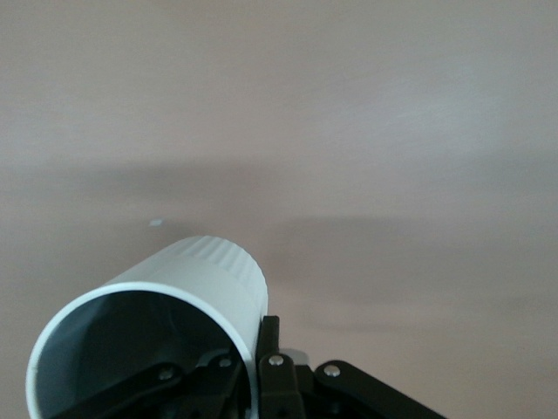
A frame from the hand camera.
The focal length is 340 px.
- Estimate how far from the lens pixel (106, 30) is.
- 28.0 centimeters.
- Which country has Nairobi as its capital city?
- Kenya
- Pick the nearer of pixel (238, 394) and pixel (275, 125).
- Pixel (238, 394).
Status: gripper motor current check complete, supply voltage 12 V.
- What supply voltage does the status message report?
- The reported supply voltage is 12 V.
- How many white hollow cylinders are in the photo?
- Just one
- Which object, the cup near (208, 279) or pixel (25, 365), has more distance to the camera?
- Pixel (25, 365).
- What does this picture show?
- A black gripper is holding a white, hollow cylindrical object with a ridged end above a plain beige surface.
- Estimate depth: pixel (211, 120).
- 29.1 centimeters.
